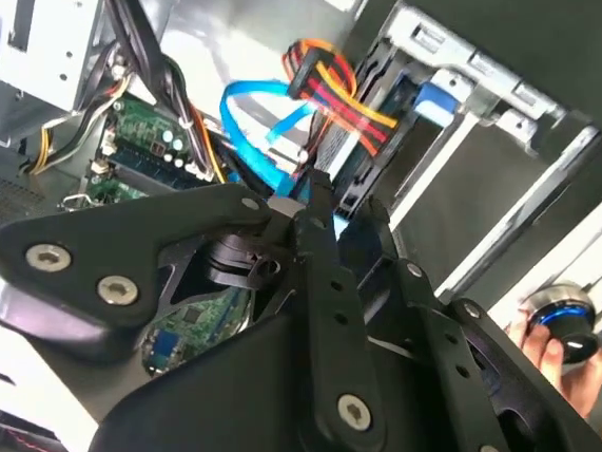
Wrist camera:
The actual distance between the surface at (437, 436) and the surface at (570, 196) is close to 14.4 centimetres.
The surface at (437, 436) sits 7.1 centimetres from the camera.
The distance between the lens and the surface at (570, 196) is 17.2 centimetres.
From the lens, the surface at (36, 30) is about 16.2 centimetres away.
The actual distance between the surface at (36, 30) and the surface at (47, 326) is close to 14.9 centimetres.
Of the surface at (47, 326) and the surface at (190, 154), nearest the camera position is the surface at (47, 326).
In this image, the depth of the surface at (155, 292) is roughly 7.1 centimetres.
